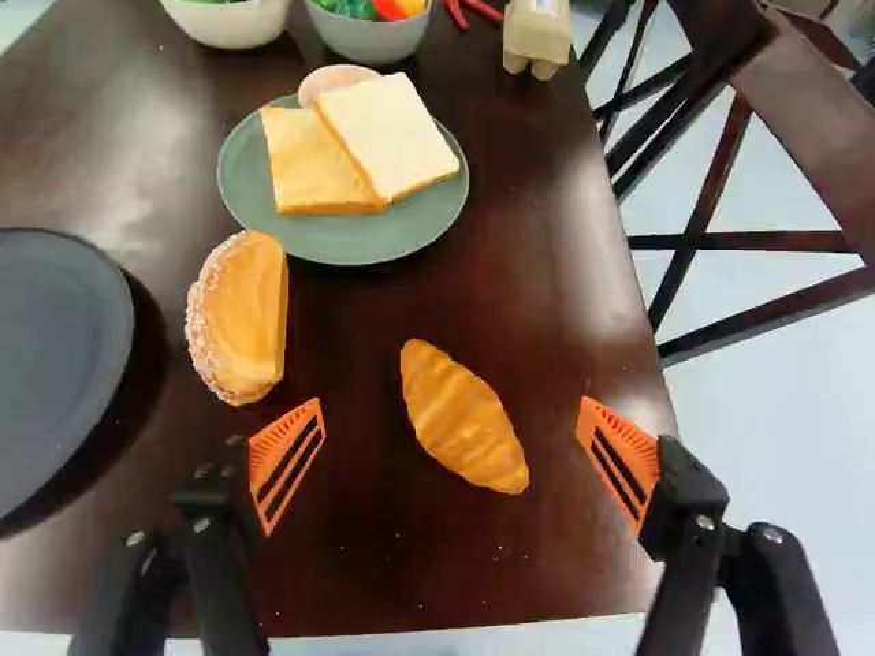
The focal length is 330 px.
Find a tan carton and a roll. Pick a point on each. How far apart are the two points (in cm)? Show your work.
Tan carton: pixel (536, 32), depth ≈ 42.5 cm
Roll: pixel (239, 316), depth ≈ 22.7 cm
Gap in the image plane ≈ 47.4 cm
Depth gap = 42.5 − 22.7 = 19.8 cm
Total distance = √(gap in the image plane² + depth gap²) = √(47.4² + 19.8²) = 51.4 cm
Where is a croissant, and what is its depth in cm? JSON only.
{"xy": [462, 418], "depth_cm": 23.3}
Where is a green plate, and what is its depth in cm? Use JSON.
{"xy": [327, 242], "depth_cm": 32.0}
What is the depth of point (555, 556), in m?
0.25
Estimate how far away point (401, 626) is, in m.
0.22
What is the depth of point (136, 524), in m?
0.22
